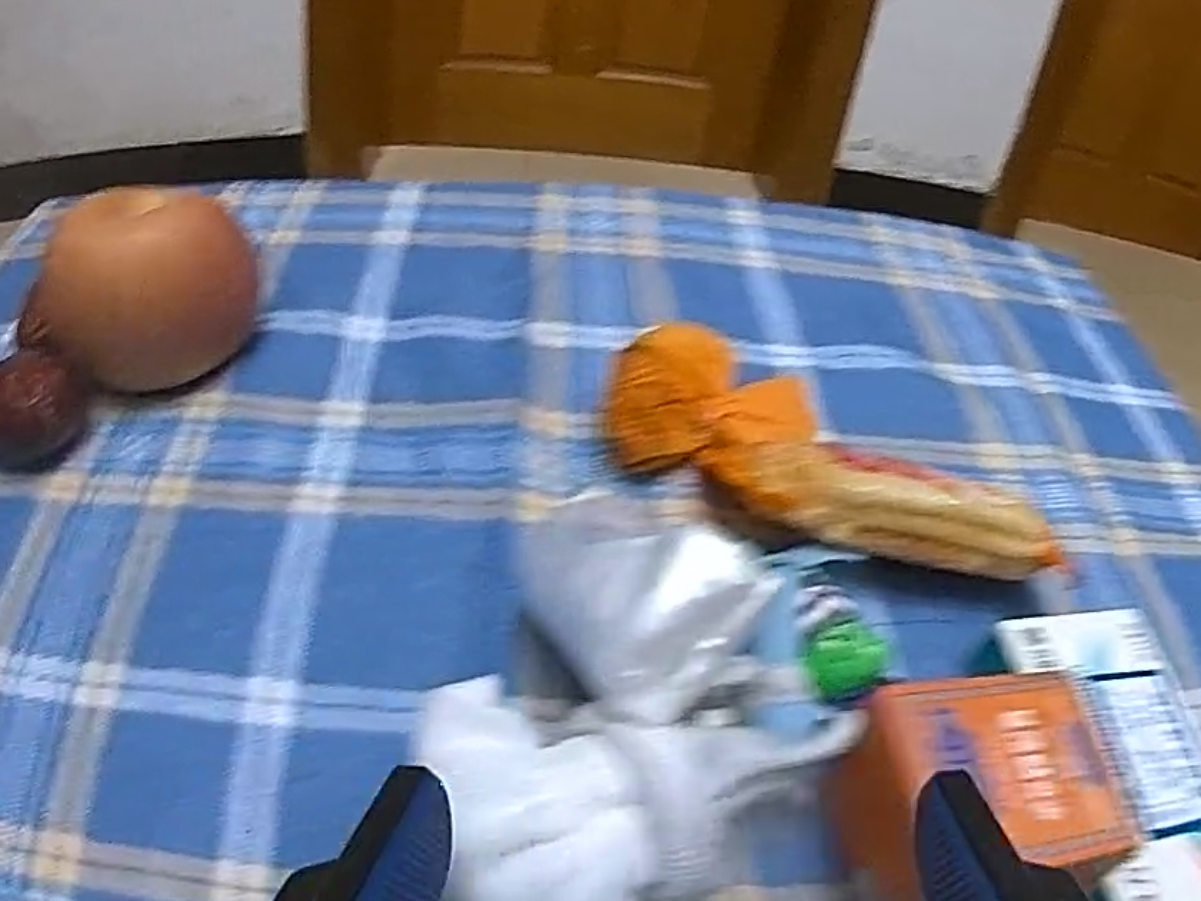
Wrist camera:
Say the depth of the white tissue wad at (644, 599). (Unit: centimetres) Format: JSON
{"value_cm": 15.4}
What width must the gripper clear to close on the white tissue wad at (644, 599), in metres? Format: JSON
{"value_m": 0.034}
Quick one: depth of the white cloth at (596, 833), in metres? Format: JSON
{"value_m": 0.144}
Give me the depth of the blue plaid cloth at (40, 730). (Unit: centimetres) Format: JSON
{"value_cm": 16.6}
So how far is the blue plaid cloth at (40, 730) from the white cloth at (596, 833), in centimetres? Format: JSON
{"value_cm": 14.2}
